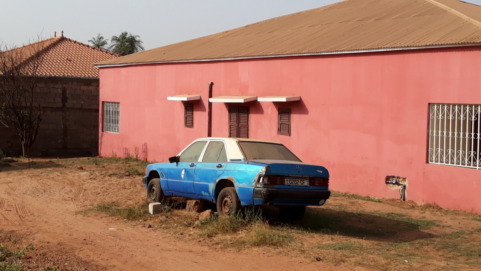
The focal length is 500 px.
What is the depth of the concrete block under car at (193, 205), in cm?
890.6
